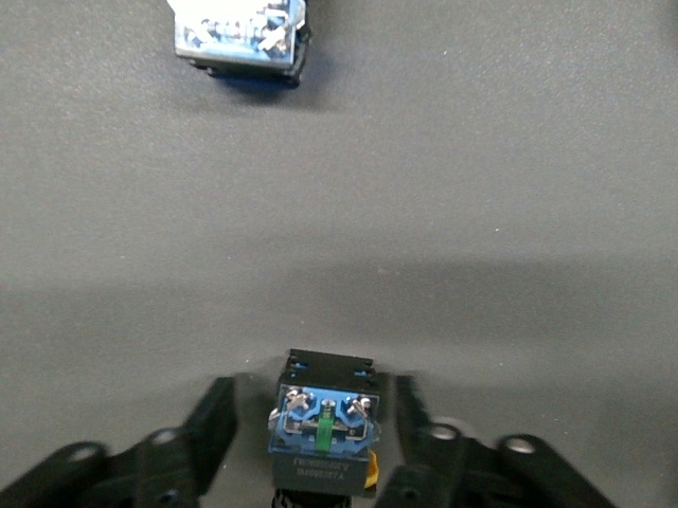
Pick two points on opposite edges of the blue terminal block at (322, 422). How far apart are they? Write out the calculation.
Real size ≈ 3.5 cm
Endpoints: (269, 421), (377, 424)
Apparent size = √((377 − 269)² + (424 − 421)²) = 108 px
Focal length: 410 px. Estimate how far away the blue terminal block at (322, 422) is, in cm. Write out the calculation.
Depth = focal length × real size / apparent size = 410 × 3.5 / 108 = 13.3 cm
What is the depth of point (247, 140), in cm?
14.6
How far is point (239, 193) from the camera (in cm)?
15.0
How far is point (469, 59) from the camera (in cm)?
14.3
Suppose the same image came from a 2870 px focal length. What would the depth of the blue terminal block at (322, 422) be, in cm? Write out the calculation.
Depth = focal length × real size / apparent size = 2870 × 3.5 / 108 = 93.0 cm
